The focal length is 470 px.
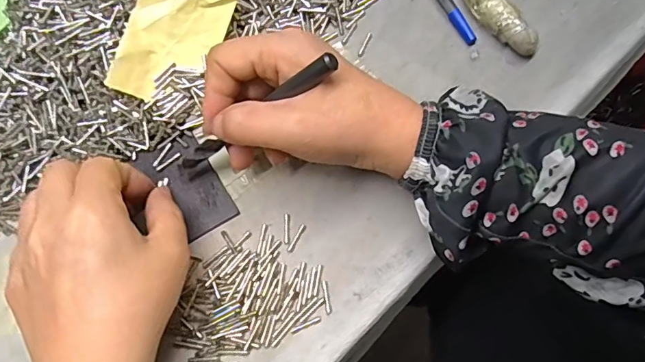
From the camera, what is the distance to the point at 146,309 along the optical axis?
0.228 meters

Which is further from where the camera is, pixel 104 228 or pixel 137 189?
pixel 137 189

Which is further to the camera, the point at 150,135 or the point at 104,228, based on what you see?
the point at 150,135

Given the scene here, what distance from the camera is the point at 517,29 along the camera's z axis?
0.895 feet

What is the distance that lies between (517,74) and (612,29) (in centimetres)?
7.0

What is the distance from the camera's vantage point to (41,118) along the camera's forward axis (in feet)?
1.008

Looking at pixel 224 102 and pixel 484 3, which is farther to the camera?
pixel 484 3

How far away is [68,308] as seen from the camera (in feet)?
0.724

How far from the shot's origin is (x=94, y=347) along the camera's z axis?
21.5 cm

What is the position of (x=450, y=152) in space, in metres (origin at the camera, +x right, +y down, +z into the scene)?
(0.061, -0.013, 0.217)

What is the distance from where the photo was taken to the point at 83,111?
0.305 meters

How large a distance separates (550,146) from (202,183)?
19.8cm

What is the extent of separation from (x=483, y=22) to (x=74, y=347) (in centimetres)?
27.8

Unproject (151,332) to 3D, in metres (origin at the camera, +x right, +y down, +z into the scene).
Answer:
(-0.077, 0.069, 0.228)

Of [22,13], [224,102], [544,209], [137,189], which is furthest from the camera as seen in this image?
[22,13]

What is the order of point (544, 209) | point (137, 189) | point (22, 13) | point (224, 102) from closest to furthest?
point (544, 209)
point (224, 102)
point (137, 189)
point (22, 13)

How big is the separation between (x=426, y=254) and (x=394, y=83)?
0.109 metres

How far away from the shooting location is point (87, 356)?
0.702 feet

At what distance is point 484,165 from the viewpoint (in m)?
0.212

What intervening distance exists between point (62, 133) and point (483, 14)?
0.272 m

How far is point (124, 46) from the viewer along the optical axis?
0.955 feet

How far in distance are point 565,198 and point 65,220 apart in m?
0.234

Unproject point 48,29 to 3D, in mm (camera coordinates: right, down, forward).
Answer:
(-168, -95, 306)
